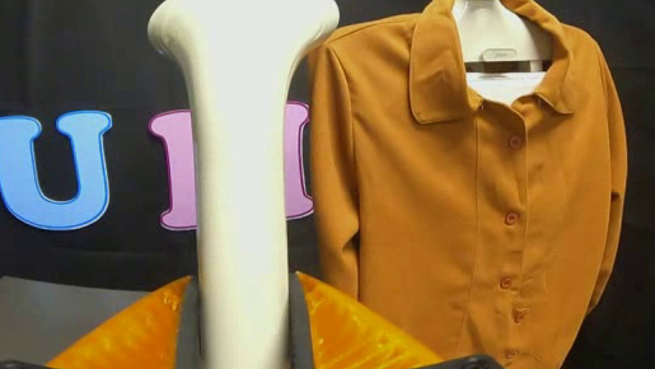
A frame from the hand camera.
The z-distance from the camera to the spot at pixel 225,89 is 13.5 centimetres.
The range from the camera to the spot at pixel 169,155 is 86.9 centimetres.
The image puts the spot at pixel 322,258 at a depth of 43.4 centimetres.
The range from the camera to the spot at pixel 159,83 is 82.8 centimetres.
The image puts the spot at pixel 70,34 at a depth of 73.8 centimetres.
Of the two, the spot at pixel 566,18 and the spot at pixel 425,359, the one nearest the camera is the spot at pixel 425,359.
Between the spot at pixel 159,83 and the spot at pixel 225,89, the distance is 79.5 centimetres.
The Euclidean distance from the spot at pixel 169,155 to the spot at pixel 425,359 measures 86.4 centimetres.
